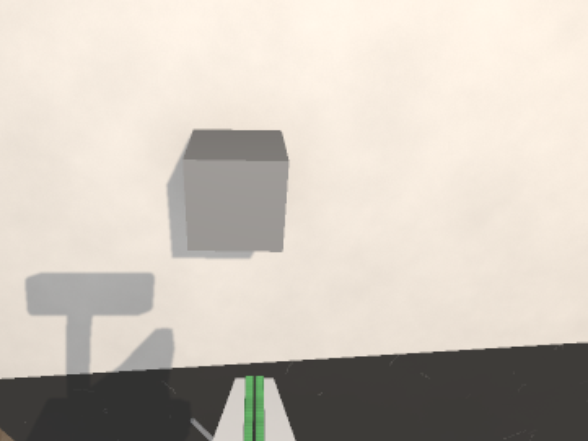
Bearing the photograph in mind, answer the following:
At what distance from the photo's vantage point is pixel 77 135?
248 millimetres

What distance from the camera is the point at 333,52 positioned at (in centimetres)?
24.4

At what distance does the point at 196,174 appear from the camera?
214 mm

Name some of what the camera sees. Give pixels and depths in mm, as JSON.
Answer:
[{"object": "cube", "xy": [235, 191], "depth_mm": 220}, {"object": "hex key", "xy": [202, 430], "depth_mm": 369}]

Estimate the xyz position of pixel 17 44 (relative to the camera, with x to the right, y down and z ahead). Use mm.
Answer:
(-143, -91, 224)

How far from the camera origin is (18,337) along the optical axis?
0.31 meters

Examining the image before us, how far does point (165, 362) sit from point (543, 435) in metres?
0.33

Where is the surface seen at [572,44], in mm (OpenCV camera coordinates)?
(142, -90, 255)

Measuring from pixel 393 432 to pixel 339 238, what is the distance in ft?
0.67

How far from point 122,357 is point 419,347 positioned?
0.22 metres

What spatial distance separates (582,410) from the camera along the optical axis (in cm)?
39.8

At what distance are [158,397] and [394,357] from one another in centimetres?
19.0

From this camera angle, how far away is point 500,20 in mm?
246

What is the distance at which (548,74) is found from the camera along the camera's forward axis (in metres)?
0.26

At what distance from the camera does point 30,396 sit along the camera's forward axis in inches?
13.39
